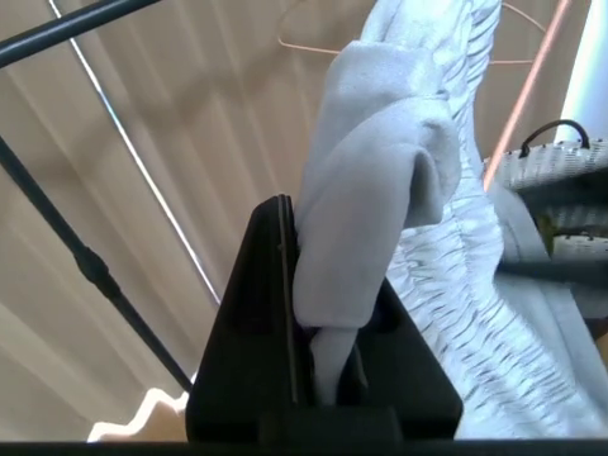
Taking depth into account, what's the distance between the spot at (x=155, y=405) and the spot at (x=70, y=186)? ~768 millimetres
For this image, determine the depth of the spot at (x=70, y=186). ~709 millimetres
What's the distance to the spot at (x=155, y=405) from the camera position? ~1180 millimetres
